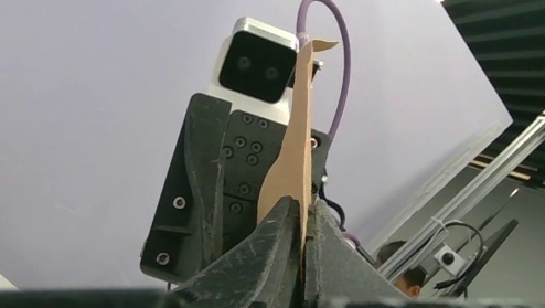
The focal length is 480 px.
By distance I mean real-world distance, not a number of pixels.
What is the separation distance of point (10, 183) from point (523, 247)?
336.4 cm

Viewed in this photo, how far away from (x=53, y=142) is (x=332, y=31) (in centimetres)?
51.9

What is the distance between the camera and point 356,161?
961mm

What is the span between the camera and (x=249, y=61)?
29.5 cm

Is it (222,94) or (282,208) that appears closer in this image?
(282,208)

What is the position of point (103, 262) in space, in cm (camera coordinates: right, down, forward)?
(-28.6, 18.5, 84.9)

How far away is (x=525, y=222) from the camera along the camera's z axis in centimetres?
345.4

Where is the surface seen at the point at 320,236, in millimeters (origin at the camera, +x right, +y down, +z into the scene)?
(11, 18, 106)

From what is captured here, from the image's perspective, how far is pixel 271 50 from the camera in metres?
0.291

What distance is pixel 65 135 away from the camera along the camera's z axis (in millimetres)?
810

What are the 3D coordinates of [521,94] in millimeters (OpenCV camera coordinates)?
(1751, -419, 3193)

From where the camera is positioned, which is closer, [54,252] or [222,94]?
[222,94]

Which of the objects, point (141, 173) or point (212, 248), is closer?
point (212, 248)

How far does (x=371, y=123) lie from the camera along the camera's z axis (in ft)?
3.113

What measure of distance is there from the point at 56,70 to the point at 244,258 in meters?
0.790

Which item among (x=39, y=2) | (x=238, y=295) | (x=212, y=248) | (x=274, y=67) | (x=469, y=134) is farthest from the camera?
(x=469, y=134)

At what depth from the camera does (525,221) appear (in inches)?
136.56

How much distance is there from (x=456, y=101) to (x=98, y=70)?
694mm

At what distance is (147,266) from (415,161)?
0.822m

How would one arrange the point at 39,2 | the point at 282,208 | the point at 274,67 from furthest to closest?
the point at 39,2
the point at 274,67
the point at 282,208

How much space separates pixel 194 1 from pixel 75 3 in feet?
0.603

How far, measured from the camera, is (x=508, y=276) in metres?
3.131

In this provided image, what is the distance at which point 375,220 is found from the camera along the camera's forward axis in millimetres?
995
